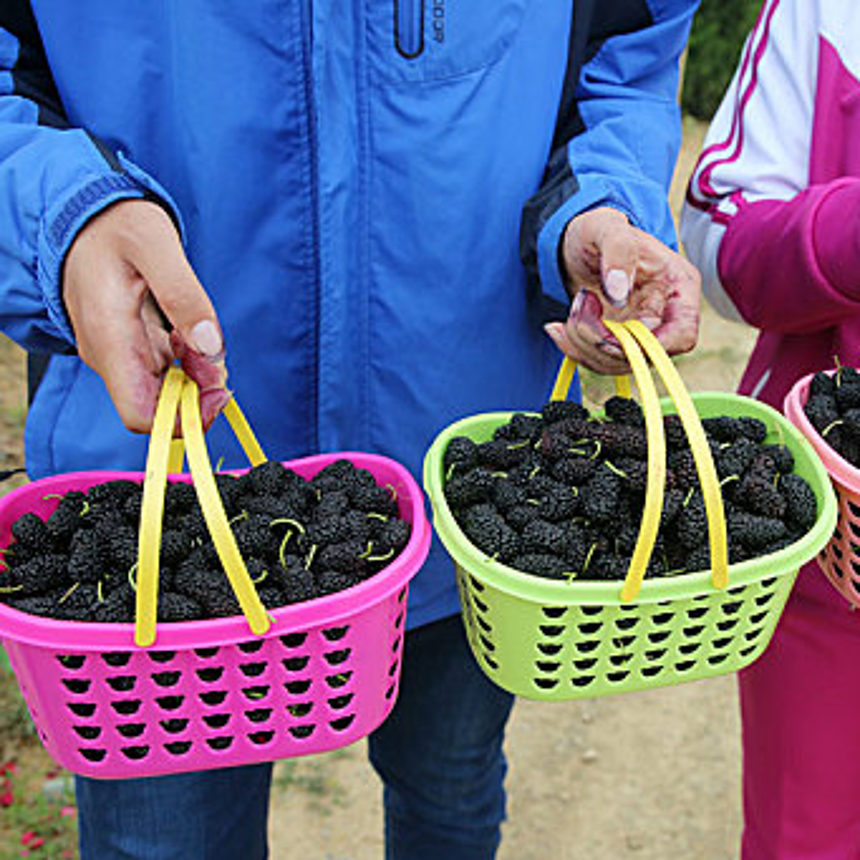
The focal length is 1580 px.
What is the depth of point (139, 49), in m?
0.903
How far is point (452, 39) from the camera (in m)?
0.952
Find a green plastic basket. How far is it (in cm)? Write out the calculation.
Location: (611, 626)
Edge pixels: (465, 621), (823, 546)
Size in pixels = √((823 − 465)² + (621 − 546)²) = 366 px
Physical size ≈ 20.7 cm
Depth = focal length × physical size ÷ size in pixels = 1580 × 20.7 ÷ 366 = 89.4 cm
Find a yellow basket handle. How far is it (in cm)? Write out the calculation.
Location: (203, 490)
Edge pixels: (152, 641), (180, 369)
Size in pixels = √((180 − 152)² + (641 − 369)²) = 273 px
Physical size ≈ 14.0 cm
Depth = focal length × physical size ÷ size in pixels = 1580 × 14.0 ÷ 273 = 81.0 cm
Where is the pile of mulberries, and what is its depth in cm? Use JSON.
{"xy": [190, 566], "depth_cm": 85.4}
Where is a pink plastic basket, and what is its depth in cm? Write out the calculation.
Location: (203, 662)
Edge pixels: (11, 662), (399, 651)
Size in pixels = √((399 − 11)² + (662 − 651)²) = 388 px
Physical size ≈ 21.1 cm
Depth = focal length × physical size ÷ size in pixels = 1580 × 21.1 ÷ 388 = 85.9 cm
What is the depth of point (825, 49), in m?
1.086
